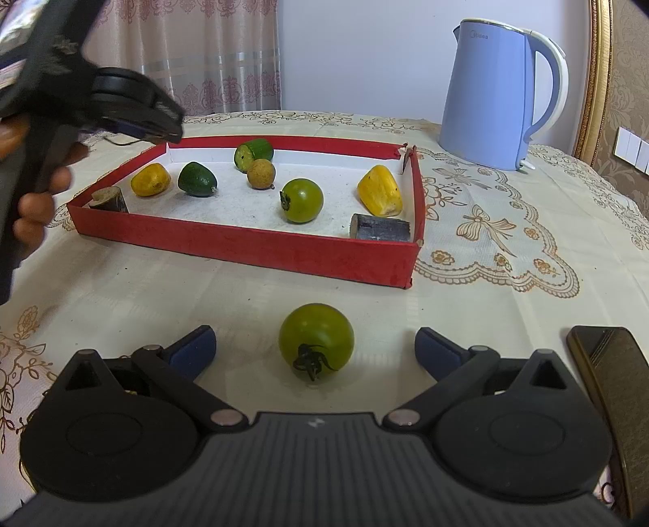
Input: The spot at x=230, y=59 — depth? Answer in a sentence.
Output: In this image, the depth of the spot at x=230, y=59 is roughly 1.044 metres.
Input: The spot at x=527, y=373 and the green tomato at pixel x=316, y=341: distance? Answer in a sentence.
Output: Measured in 3D, the distance from the spot at x=527, y=373 to the green tomato at pixel x=316, y=341 is 0.085 metres.
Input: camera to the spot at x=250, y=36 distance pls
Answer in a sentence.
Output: The distance between the lens and the spot at x=250, y=36 is 1.044 metres.
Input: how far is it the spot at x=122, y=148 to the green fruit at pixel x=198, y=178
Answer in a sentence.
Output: The spot at x=122, y=148 and the green fruit at pixel x=198, y=178 are 0.369 metres apart.
